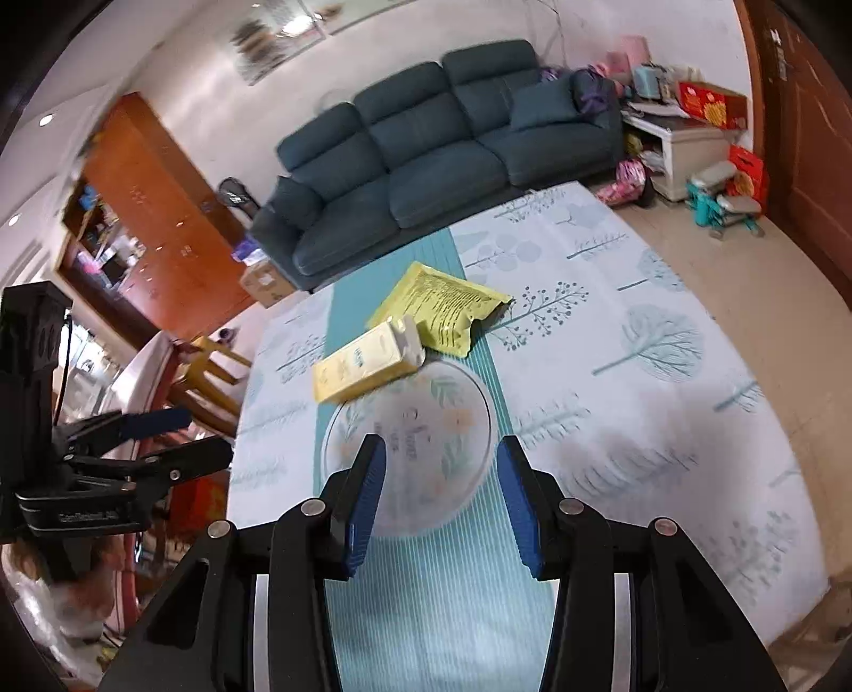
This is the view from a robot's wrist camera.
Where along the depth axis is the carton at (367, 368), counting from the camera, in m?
Approximately 0.339 m.

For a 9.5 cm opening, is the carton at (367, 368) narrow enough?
Yes.

